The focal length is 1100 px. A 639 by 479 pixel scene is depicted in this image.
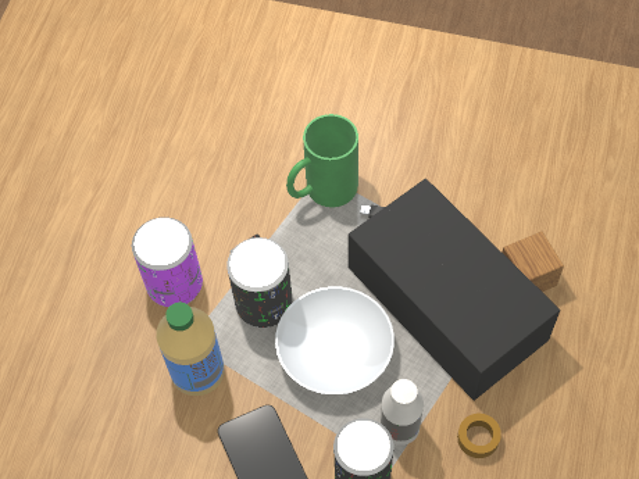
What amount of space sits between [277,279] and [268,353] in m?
0.120

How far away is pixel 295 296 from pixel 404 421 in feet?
0.837

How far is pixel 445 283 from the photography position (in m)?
1.321

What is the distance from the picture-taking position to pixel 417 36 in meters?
1.625

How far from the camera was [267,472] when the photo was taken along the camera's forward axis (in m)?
1.295

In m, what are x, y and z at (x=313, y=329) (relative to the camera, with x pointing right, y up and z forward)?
(-0.008, -0.115, 1.391)

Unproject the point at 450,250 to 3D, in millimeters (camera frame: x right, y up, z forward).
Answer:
(161, -14, 1344)

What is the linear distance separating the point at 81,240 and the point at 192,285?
7.26 inches

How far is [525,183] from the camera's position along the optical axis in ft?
4.904

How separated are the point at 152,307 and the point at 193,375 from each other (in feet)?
0.508

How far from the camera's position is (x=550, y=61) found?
159.6cm

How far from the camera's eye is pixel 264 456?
1305 millimetres

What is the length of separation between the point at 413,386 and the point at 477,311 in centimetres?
13.5

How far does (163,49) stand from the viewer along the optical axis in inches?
64.01

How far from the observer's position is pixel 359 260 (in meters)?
1.384

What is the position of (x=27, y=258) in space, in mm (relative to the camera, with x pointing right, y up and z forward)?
(-386, -26, 1458)

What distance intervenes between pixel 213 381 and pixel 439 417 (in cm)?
28.0

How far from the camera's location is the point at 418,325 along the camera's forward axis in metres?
1.343
